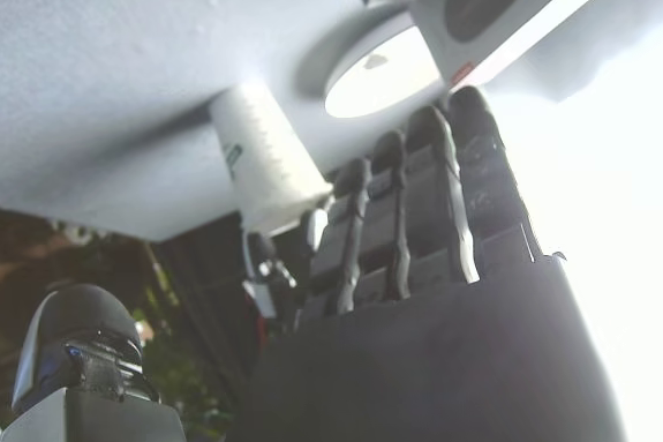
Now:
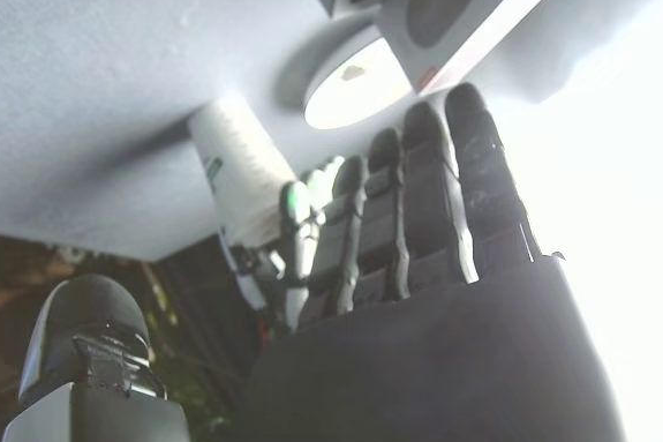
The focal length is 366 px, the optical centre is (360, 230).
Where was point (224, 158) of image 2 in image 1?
[244, 145]
